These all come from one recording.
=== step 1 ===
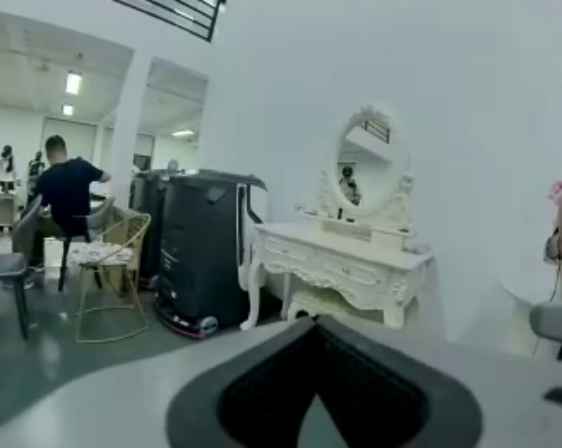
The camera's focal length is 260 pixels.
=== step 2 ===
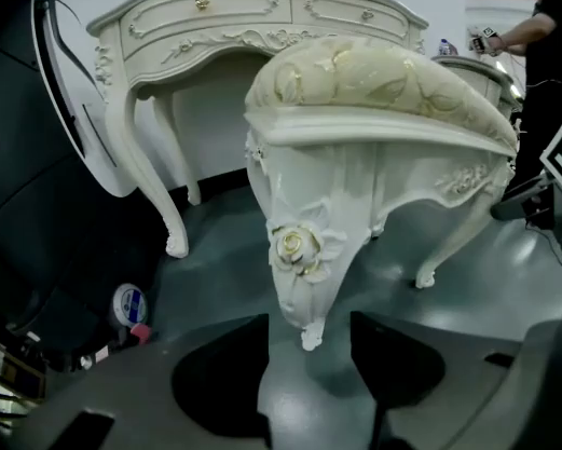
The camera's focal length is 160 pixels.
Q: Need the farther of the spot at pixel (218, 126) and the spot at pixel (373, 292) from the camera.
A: spot at pixel (218, 126)
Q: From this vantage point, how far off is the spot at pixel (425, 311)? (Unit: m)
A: 0.27
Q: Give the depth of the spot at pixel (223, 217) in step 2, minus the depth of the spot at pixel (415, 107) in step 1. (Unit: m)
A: -0.74
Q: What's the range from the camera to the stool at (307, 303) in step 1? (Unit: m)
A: 1.45
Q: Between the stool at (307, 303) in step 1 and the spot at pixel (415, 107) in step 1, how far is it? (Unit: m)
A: 1.31
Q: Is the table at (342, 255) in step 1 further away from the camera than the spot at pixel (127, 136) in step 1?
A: Nope.
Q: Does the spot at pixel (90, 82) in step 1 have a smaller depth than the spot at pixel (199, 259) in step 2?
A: Nope.
